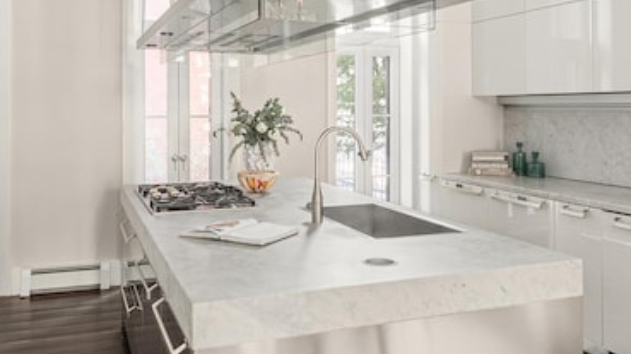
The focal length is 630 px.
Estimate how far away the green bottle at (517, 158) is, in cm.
456.2
